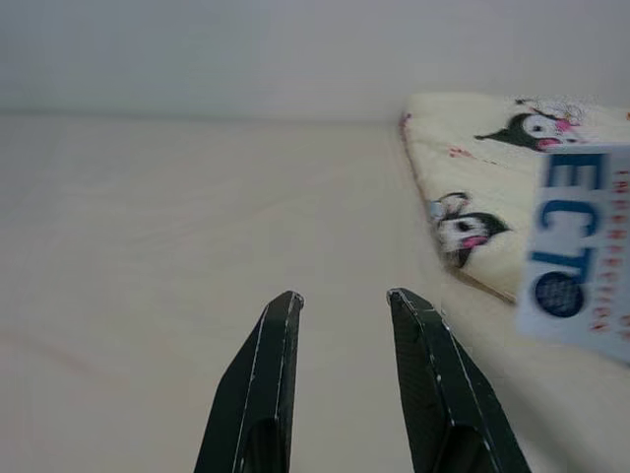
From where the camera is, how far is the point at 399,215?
701mm

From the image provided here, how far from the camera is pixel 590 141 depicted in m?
0.82

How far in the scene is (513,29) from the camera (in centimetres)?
85.0

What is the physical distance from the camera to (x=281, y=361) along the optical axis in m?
0.08

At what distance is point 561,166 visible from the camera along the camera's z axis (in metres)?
0.28

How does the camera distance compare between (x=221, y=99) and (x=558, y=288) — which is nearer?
(x=558, y=288)

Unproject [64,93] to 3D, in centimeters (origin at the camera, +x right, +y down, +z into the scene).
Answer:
(-59.1, -33.6, 93.5)

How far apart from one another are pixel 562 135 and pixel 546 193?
0.66 meters

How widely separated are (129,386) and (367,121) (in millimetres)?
761

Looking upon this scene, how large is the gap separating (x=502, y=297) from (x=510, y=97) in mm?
568

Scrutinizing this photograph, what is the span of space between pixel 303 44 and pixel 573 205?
73.3 centimetres

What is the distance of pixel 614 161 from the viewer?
0.26 m

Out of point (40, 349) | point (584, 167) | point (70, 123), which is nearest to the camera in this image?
point (584, 167)

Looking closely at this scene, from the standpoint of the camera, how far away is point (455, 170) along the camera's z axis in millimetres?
726

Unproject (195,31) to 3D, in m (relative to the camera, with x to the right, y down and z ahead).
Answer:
(-0.258, -0.435, 0.848)

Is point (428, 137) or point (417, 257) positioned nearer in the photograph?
point (417, 257)

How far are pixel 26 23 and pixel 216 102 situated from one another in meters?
0.41

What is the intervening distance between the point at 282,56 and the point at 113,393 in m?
0.73

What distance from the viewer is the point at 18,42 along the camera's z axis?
86.9 cm

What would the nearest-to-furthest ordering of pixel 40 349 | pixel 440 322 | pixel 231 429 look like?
1. pixel 231 429
2. pixel 440 322
3. pixel 40 349

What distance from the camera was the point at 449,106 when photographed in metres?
0.89

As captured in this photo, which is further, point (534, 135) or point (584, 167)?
point (534, 135)

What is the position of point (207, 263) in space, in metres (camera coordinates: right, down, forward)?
(-0.165, 0.040, 0.605)
